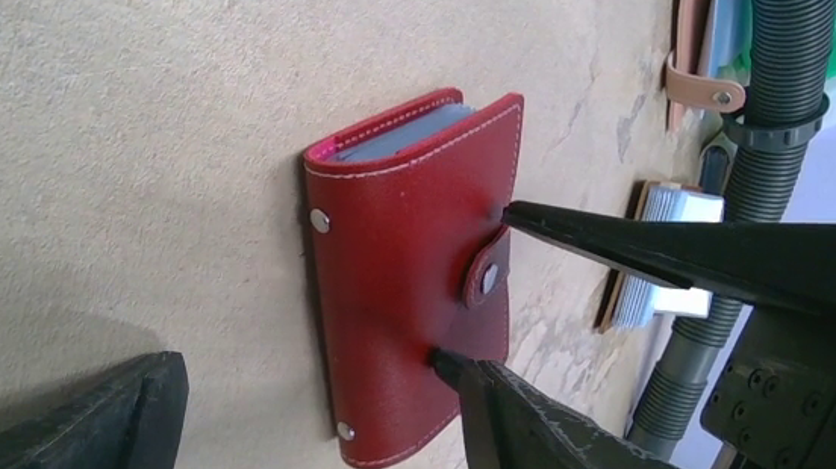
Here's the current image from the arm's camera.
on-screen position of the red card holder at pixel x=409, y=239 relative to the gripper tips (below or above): Above
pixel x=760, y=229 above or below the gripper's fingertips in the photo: Above
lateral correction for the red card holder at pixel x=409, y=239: Right
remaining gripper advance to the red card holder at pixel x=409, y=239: 3.7cm
